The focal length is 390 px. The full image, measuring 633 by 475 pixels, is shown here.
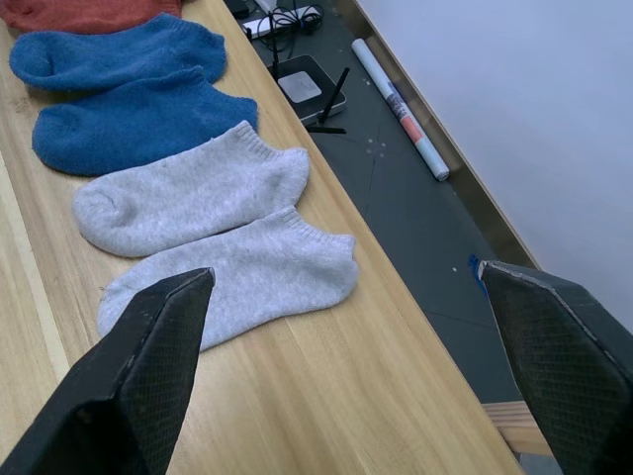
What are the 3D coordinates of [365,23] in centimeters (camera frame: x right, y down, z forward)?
(16.8, -74.3, 134.8)

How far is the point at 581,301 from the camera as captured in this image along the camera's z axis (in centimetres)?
7.3

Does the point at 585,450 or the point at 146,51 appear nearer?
the point at 585,450

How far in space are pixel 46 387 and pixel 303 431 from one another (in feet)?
0.580

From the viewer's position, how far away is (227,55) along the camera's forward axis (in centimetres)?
41.9

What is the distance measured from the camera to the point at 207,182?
0.332m

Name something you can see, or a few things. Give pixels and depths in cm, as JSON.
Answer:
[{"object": "grey socks", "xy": [213, 233], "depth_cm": 32.2}]

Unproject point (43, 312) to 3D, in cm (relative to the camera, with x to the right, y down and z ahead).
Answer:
(-19.8, 5.6, 27.5)

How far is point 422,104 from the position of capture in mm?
1226

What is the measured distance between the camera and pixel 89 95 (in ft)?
1.147

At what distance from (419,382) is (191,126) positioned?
0.300 m

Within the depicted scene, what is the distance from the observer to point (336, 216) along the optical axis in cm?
35.8

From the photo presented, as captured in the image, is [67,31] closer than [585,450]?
No

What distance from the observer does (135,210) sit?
1.009 ft

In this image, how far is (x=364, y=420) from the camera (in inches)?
11.41

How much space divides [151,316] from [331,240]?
0.849 feet

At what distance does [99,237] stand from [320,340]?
0.622ft

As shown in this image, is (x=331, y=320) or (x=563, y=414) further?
(x=331, y=320)
